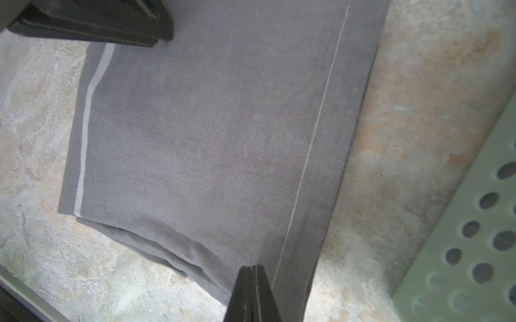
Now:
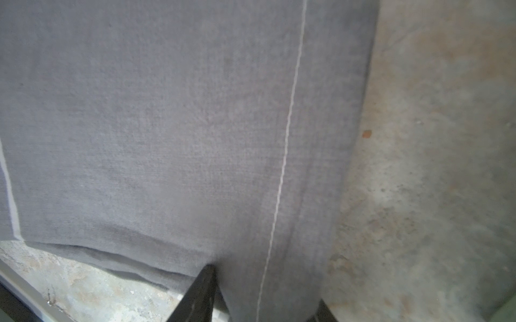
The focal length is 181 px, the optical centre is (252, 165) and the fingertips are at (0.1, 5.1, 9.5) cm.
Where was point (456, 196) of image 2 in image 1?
[359, 218]
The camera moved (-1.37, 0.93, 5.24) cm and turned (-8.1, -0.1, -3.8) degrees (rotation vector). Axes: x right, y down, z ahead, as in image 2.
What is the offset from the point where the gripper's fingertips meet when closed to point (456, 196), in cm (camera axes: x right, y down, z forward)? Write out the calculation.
In image 1: (359, 218)
Lens distortion: small
With the camera's turn undone = (359, 218) rotated by (8.1, 0.1, 3.8) degrees = (353, 198)
Shift in x = 353 − 456 = -103 px
Pixels from centre = 353 − 252 = 101 px
Depth = (focal length × move right − pixels from centre × move ahead) / shift = (181 × (-1.37) − 101 × 5.24) / (-103) = (-247.97 − 529.24) / (-103) = -777.21 / (-103) = 7.5 cm
Right of the camera = (x − centre x) × depth / focal length = (456 − 252) × 7.5 / 181 = 8.5 cm
Down from the camera = (y − centre y) × depth / focal length = (196 − 165) × 7.5 / 181 = 1.3 cm
From the fingertips = (right, down, depth) − fingertips = (8.5, 1.3, 7.5) − (0.1, 5.1, 9.5) = (8.4, -3.8, -2.0) cm
Between the fingers? no
